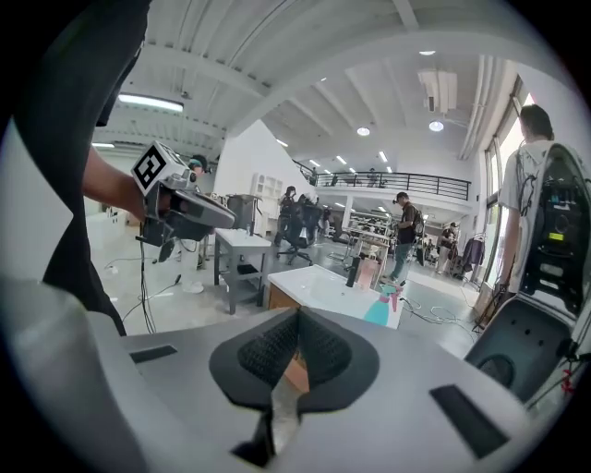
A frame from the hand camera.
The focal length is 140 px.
Question: whats closer to the camera the point at (175, 203) or the point at (220, 317)
Answer: The point at (175, 203), it seems.

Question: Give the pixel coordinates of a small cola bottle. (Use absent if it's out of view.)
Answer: absent

Question: Does the spray bottle sit beyond the 2 feet mark from the camera? (Use absent if it's out of view.)
Answer: no

